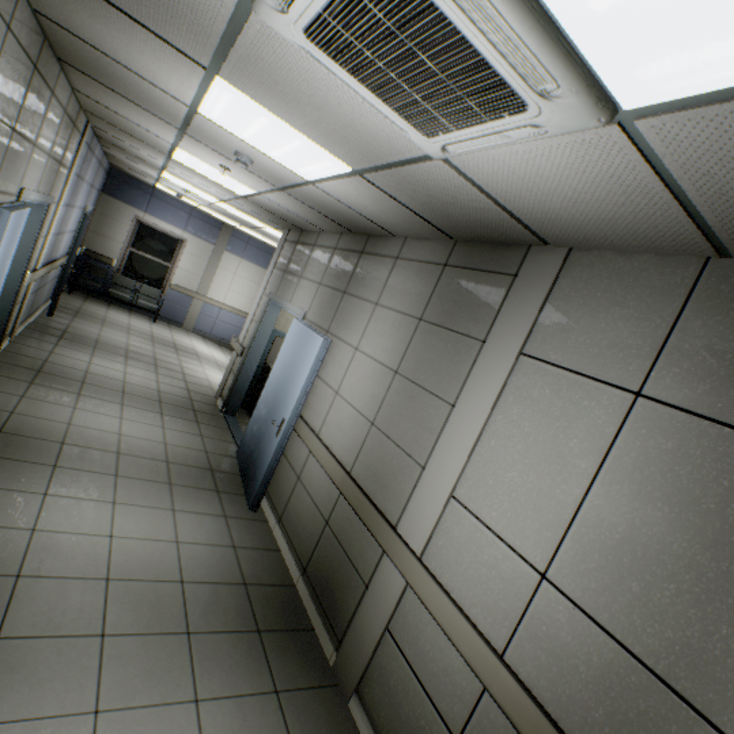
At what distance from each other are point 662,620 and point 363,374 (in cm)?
291

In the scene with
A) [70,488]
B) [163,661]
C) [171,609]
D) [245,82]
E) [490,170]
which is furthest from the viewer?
[70,488]

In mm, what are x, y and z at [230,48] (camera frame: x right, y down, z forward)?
(-650, -1532, 2196)

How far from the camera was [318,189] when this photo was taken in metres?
4.02

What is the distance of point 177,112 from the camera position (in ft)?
12.1

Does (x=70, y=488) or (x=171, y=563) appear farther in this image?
(x=70, y=488)

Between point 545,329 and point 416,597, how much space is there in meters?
1.86

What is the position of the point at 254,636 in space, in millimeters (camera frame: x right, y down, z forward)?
(-800, 1948, 3117)

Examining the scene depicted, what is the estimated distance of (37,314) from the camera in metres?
8.29

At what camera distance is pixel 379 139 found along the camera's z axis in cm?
236

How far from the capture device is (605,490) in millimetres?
1968

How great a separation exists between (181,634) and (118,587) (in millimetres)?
572

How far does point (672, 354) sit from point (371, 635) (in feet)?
8.23

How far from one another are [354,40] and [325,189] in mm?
2431

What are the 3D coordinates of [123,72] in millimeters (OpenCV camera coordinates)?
(-1760, -2131, 3350)

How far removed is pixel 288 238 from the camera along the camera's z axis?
7555 mm

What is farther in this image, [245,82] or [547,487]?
[245,82]

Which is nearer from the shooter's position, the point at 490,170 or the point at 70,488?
the point at 490,170

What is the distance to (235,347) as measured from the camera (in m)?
7.94

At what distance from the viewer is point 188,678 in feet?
8.58

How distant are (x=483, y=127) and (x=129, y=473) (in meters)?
4.50

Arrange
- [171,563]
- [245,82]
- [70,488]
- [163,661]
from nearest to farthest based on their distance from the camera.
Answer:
[245,82] → [163,661] → [171,563] → [70,488]

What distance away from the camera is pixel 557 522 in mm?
2106
